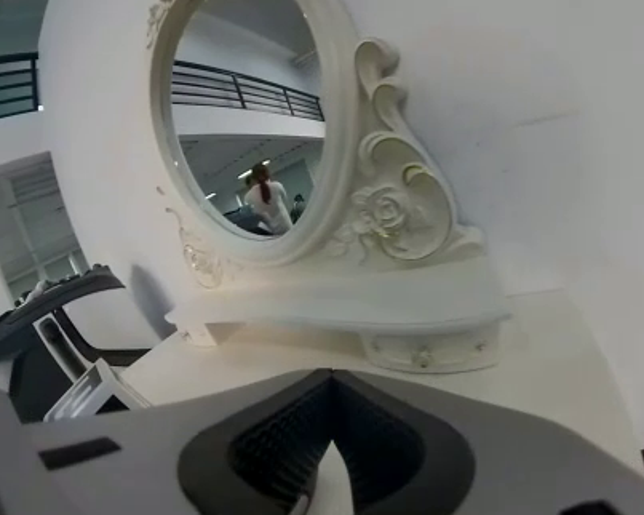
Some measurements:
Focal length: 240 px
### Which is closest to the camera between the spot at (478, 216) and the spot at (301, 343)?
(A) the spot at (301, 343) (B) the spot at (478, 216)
(B)

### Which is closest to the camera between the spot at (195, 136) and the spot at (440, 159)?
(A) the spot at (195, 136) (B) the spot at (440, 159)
(B)

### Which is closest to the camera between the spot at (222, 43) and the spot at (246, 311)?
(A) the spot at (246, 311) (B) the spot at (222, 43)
(A)

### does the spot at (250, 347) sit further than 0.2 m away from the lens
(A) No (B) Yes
(B)

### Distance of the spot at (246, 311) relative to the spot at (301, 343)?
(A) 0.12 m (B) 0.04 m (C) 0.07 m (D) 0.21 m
(A)

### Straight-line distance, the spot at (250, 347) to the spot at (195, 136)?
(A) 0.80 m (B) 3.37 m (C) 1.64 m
(B)

